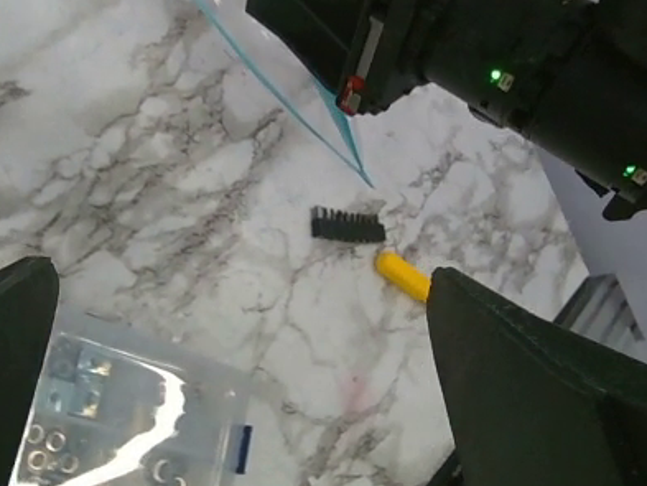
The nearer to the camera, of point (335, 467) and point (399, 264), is point (335, 467).
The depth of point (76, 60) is 38.0 cm.
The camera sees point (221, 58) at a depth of 46.4 cm.
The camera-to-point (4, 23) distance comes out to 35.1 cm.
